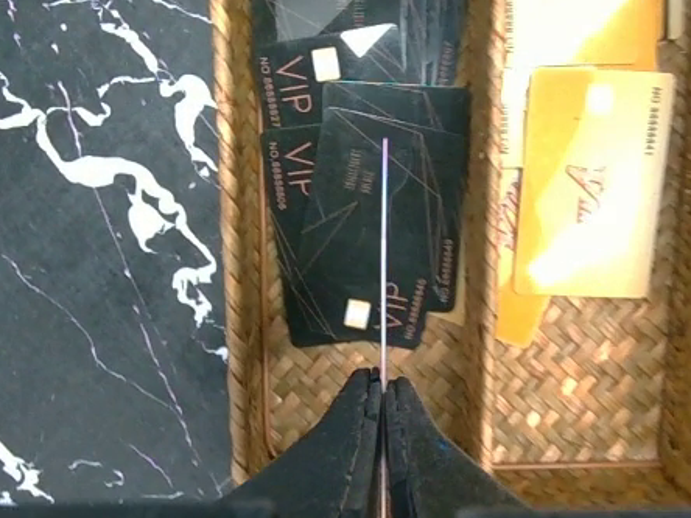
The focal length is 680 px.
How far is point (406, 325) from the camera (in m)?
0.266
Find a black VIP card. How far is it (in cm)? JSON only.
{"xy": [352, 56], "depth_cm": 24.5}
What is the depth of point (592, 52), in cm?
24.6
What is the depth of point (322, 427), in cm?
10.7
